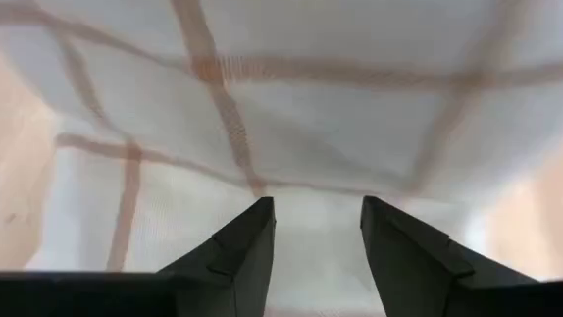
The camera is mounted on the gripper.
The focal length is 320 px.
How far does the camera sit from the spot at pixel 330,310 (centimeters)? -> 13.5 cm
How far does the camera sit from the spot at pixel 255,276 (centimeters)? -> 7.5 cm
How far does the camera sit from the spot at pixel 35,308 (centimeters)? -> 3.6 cm
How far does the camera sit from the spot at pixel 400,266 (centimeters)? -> 7.5 cm
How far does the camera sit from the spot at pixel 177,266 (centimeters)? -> 6.2 cm
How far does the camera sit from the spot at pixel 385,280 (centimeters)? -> 8.4 cm
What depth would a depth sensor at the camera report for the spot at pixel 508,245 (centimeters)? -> 15.0 cm
